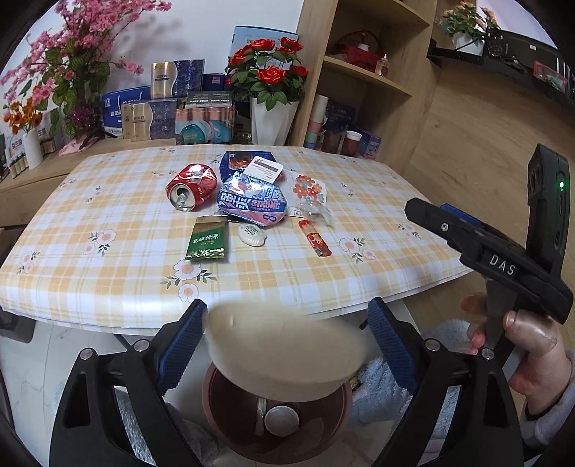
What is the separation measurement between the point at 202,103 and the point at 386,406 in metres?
1.035

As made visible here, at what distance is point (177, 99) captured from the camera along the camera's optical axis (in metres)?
0.643

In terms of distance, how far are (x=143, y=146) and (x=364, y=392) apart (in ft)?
3.371

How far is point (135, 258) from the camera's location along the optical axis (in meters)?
0.268

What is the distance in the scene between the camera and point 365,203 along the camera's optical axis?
1.694 ft

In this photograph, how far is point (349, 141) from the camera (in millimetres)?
808

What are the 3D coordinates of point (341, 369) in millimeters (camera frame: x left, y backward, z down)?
(-26, -90, 63)

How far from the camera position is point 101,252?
0.838ft

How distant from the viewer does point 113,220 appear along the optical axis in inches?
12.25

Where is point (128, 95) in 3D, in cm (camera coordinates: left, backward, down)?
(68.2, -61.8, -62.3)

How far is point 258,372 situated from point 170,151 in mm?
665

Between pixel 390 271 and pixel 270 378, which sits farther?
pixel 390 271

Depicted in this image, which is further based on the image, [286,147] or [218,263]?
[286,147]

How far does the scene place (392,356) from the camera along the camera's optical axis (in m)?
0.077

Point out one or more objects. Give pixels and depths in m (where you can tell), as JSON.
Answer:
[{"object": "foil wrapper", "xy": [252, 203], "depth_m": 0.372}, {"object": "green tea packet", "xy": [207, 240], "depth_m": 0.296}, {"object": "crushed red can", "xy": [192, 187], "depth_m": 0.340}, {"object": "brown bin", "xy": [223, 424]}]

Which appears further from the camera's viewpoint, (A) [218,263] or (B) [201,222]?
(B) [201,222]

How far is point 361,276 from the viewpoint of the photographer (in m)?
0.328

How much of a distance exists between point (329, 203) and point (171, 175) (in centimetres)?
37.0
